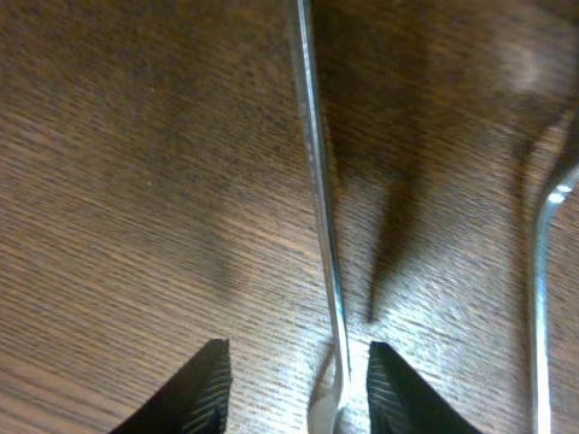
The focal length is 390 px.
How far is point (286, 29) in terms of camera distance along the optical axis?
0.267ft

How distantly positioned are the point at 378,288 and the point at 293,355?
0.032 meters

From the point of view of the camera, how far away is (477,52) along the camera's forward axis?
78mm

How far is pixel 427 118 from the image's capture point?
0.274 feet

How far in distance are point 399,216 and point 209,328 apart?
6.1 centimetres

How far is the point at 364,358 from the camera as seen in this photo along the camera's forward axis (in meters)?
0.108

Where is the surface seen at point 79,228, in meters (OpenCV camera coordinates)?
(-0.057, 0.003, 0.105)

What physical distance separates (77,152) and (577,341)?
13.5cm

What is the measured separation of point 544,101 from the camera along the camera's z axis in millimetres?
80

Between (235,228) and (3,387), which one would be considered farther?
(3,387)

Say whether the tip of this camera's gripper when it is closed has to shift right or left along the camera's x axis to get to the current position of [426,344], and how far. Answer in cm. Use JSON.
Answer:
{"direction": "right", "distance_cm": 3.6}

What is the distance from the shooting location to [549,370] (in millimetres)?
103

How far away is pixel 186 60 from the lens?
0.086m

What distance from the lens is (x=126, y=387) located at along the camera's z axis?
0.124m

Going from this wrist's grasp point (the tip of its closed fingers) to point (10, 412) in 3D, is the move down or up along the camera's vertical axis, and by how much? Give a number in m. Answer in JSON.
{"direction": "down", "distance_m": 0.033}

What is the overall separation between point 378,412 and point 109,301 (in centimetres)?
7.9

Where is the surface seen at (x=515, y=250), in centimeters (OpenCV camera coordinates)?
(5.4, 0.8, 9.2)

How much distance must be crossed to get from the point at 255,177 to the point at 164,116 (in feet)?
0.083

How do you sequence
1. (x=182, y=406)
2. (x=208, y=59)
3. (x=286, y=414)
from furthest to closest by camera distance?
(x=286, y=414), (x=208, y=59), (x=182, y=406)

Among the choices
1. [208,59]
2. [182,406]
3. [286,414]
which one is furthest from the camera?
[286,414]

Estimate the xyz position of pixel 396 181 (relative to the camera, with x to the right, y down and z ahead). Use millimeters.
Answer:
(25, -8, 90)

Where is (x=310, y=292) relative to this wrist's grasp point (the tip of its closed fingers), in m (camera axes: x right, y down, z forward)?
(0.005, -0.015, 0.008)

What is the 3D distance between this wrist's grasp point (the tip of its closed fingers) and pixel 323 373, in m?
0.022

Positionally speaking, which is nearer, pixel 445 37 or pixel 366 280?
pixel 445 37

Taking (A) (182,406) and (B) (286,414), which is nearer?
(A) (182,406)

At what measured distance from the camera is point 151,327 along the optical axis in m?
0.114
